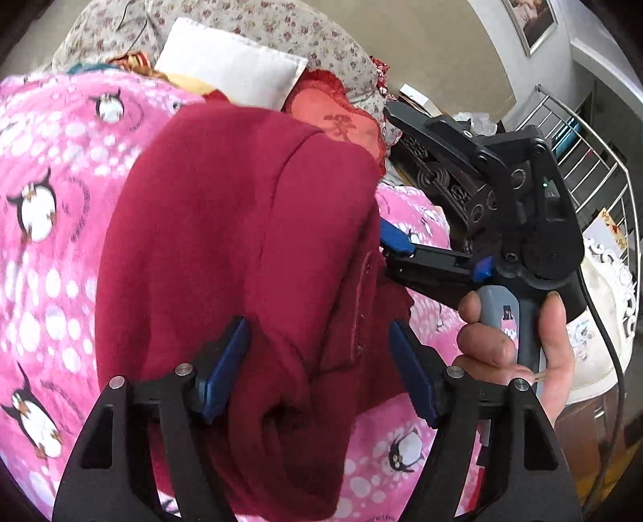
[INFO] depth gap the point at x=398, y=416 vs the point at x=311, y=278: 6.8 cm
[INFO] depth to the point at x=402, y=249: 16.3 cm
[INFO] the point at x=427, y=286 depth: 17.2 cm
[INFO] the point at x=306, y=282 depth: 11.8 cm
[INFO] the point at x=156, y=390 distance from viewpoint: 6.3 cm
